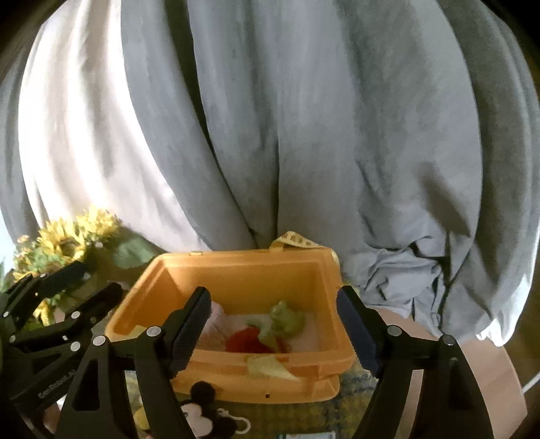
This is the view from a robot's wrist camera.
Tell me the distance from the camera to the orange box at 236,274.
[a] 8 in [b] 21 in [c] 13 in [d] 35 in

c

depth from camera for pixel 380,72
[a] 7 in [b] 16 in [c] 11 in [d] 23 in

a

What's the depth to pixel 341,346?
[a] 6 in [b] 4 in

a

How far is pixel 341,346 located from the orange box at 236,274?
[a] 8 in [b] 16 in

a

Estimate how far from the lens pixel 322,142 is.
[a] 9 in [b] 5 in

a

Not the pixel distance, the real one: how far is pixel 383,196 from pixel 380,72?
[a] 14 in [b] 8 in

b

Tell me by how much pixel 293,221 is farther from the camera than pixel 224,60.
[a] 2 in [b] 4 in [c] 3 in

b

